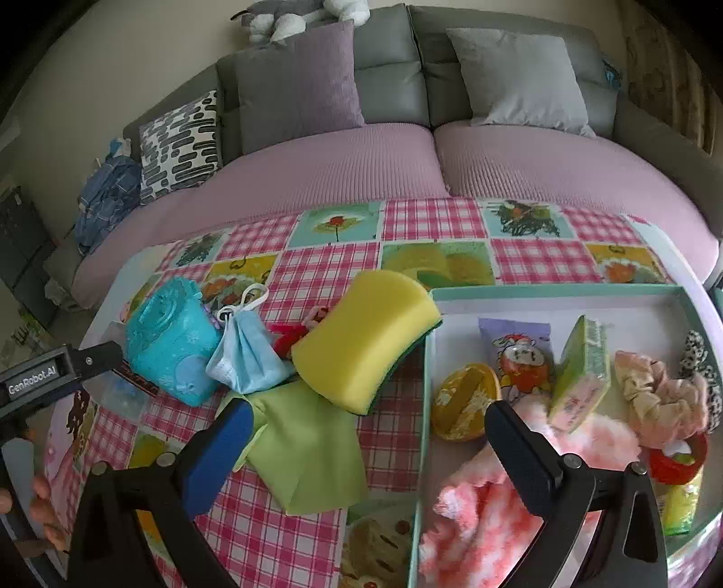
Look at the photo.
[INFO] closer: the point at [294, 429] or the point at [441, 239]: The point at [294, 429]
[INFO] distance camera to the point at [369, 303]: 19.2 centimetres
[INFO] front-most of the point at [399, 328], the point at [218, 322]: The point at [399, 328]
